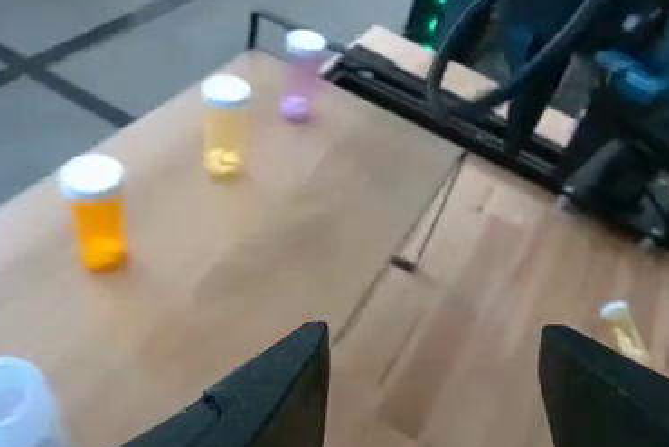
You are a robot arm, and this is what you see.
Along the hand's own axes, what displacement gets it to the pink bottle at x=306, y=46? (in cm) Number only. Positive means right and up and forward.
[-7, 5, 33]
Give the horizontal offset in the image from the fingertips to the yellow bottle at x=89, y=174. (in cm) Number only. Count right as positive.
-15
